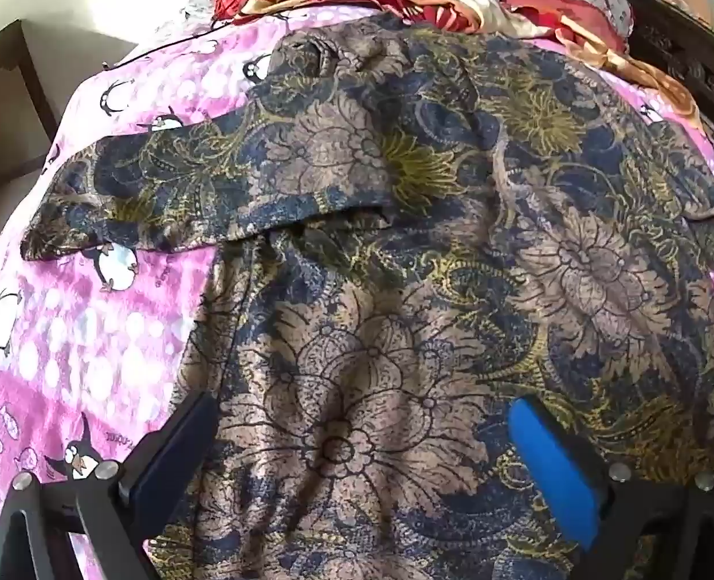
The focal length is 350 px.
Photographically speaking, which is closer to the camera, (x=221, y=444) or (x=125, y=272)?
(x=221, y=444)

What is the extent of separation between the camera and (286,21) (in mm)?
302

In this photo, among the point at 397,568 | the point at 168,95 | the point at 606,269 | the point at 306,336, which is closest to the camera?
the point at 397,568

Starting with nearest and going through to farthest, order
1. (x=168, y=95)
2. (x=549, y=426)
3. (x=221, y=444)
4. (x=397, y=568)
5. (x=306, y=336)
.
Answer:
(x=549, y=426), (x=397, y=568), (x=221, y=444), (x=306, y=336), (x=168, y=95)

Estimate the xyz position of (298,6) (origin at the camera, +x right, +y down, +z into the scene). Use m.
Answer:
(-0.070, -0.334, 0.310)

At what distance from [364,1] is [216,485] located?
48.0cm

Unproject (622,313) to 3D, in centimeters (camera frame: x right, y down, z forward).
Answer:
(16.8, 1.4, 17.6)

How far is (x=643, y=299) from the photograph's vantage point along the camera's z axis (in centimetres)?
18.2

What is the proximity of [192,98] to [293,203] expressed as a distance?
0.191m

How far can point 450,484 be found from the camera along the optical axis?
0.448 feet

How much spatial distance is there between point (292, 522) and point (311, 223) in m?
0.155

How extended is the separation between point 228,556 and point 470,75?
0.379m

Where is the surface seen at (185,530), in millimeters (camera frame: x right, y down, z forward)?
(-78, 108, 117)

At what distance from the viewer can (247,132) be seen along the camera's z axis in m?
0.229

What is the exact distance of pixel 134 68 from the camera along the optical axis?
28.1cm

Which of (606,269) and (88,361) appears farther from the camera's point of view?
(606,269)

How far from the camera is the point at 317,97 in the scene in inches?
9.08

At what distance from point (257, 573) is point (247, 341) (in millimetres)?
114

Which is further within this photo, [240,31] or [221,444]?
[240,31]

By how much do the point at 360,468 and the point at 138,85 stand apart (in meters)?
0.399

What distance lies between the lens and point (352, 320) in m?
0.173

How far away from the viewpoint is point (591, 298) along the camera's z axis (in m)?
0.182

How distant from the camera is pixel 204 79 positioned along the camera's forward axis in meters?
0.269
